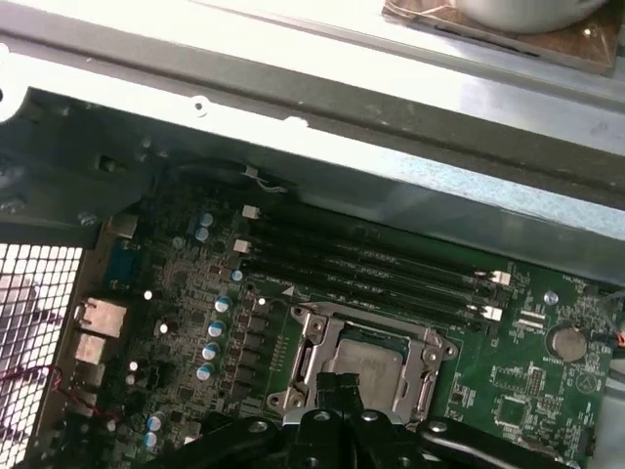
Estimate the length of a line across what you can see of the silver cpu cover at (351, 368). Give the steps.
Actual size: about 8.2 cm
Opposite edges: (296, 355), (433, 389)
Size in pixels = sqrt((433 - 296)^2 + (389 - 355)^2) = 141 px
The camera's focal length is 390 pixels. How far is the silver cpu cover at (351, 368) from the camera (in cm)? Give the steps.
Distance from the camera = focal length * actual size / size in pixels = 390 * 8.2 / 141 = 22.7 cm
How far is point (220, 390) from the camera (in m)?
0.23
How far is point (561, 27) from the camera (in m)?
0.26
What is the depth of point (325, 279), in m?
0.23
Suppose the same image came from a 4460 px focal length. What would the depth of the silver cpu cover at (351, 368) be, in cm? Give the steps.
Distance from the camera = focal length * actual size / size in pixels = 4460 * 8.2 / 141 = 259.4 cm
